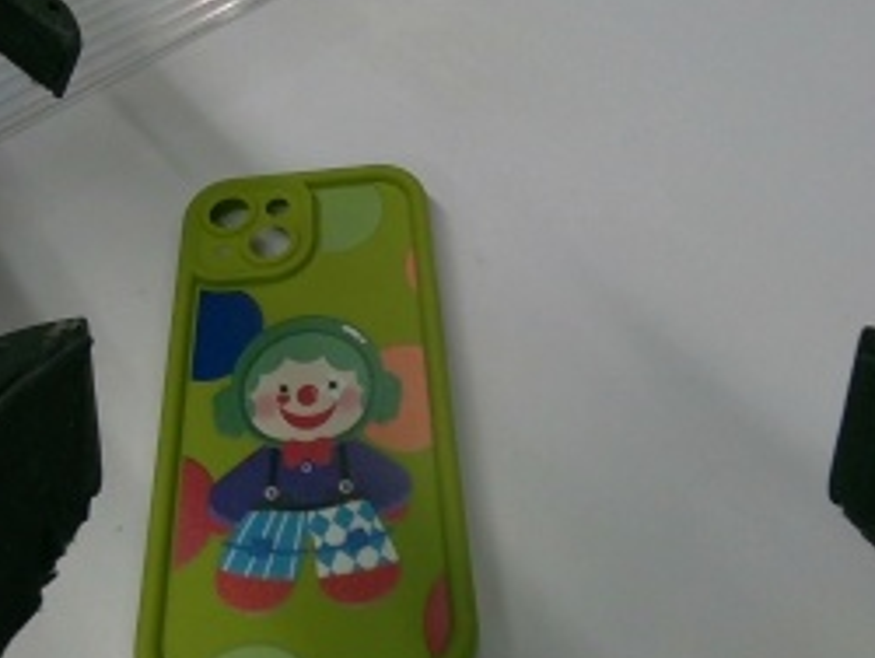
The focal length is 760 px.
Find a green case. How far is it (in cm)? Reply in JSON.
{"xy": [309, 593], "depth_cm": 16.9}
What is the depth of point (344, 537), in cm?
17.6
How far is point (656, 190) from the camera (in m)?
0.243
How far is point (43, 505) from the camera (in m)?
0.074
